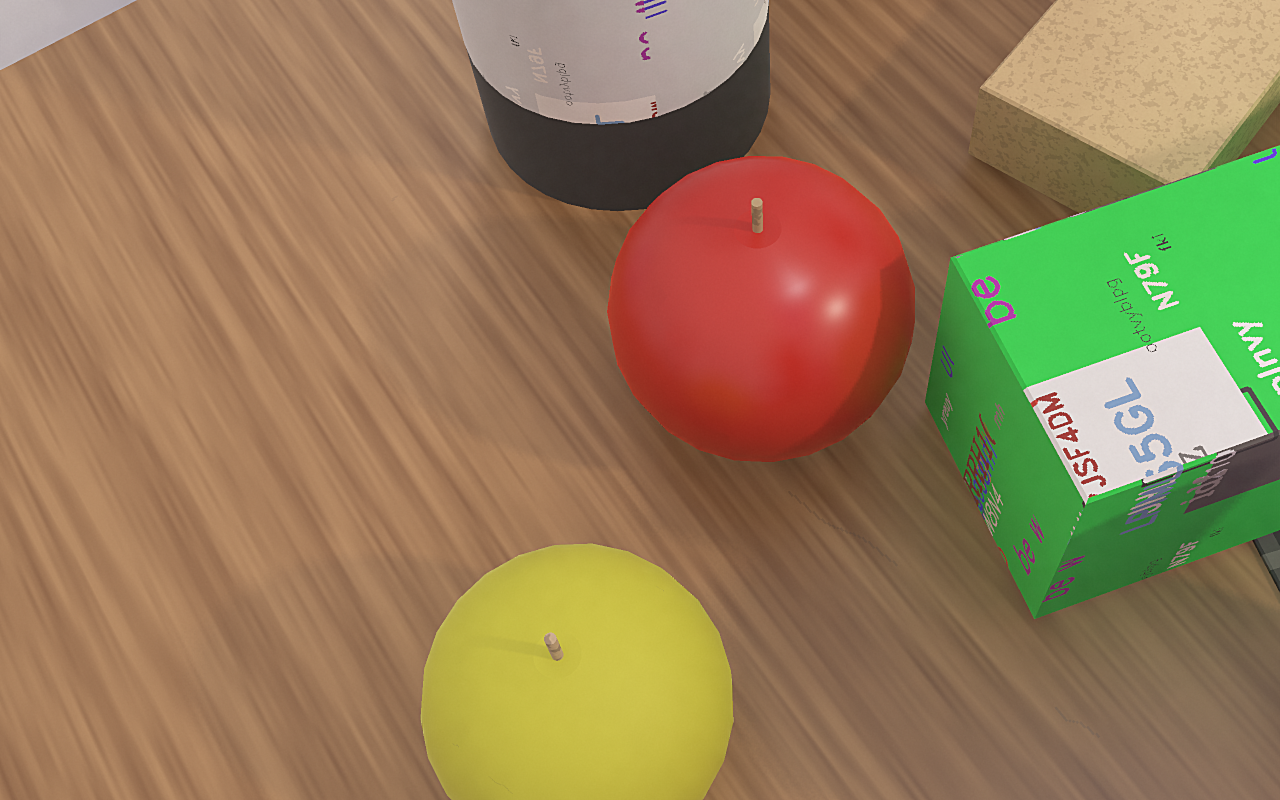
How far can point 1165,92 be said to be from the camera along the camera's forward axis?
1.259 ft

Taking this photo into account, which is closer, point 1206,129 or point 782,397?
point 782,397

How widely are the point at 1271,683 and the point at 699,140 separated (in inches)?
8.01

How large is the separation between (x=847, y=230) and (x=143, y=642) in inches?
8.18

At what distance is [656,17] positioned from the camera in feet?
1.160

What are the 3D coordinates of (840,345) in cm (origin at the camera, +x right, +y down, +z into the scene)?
(4.6, -1.2, 32.6)

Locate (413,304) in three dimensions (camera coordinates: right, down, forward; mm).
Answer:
(-65, -28, 412)

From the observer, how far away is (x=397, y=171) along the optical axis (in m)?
0.435

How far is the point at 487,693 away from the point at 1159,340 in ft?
0.524

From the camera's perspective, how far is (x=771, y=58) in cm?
44.3

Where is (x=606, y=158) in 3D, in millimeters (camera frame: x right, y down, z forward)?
(-9, -68, 399)

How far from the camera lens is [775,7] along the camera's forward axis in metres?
0.453

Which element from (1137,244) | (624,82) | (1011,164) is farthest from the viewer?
(1011,164)

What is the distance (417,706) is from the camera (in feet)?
1.164

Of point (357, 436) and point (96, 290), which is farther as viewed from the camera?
point (96, 290)

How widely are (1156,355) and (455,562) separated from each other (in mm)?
180

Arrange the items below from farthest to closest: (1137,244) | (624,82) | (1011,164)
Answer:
(1011,164), (624,82), (1137,244)

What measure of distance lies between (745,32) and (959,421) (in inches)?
4.69

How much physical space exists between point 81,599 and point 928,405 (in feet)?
0.754

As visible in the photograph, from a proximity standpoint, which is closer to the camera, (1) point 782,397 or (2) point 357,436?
(1) point 782,397

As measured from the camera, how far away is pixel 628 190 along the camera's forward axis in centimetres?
41.2

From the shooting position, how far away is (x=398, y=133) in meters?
0.442

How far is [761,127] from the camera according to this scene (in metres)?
0.429
